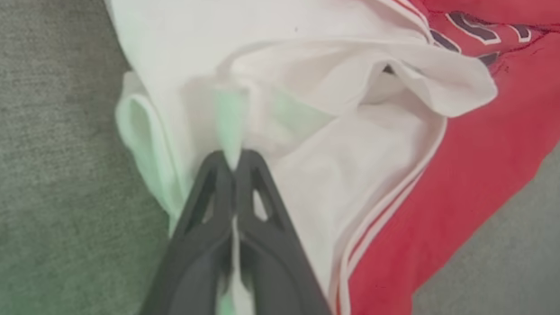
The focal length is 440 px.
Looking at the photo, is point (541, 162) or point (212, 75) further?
point (541, 162)

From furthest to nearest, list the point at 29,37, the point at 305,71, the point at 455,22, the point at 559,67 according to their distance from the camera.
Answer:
1. the point at 559,67
2. the point at 455,22
3. the point at 305,71
4. the point at 29,37

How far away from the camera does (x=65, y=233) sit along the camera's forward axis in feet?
0.349

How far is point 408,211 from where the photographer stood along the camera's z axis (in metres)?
0.172

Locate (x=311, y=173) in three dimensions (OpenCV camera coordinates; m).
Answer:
(0.009, 0.004, 0.138)

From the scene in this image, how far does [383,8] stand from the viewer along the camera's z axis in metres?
0.182

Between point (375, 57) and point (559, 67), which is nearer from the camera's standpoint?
point (375, 57)

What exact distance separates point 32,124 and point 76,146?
0.012 meters

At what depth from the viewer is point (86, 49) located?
0.116 meters

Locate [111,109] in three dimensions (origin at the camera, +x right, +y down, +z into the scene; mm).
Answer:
(-47, -13, 117)

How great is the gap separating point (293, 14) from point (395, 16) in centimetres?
6.0

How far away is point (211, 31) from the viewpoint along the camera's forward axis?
122mm

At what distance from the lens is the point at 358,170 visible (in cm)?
15.1

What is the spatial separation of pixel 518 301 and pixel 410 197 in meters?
0.095

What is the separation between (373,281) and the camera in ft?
0.523

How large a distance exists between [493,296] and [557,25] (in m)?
0.199

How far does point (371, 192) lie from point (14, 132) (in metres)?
0.109

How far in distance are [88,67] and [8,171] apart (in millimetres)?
34

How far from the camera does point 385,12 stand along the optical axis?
0.184 meters

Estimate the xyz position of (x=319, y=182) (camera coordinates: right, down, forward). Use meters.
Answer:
(0.012, 0.007, 0.139)

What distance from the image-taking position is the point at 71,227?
0.107 meters

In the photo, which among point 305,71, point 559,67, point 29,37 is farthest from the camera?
point 559,67

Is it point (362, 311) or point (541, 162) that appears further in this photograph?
point (541, 162)
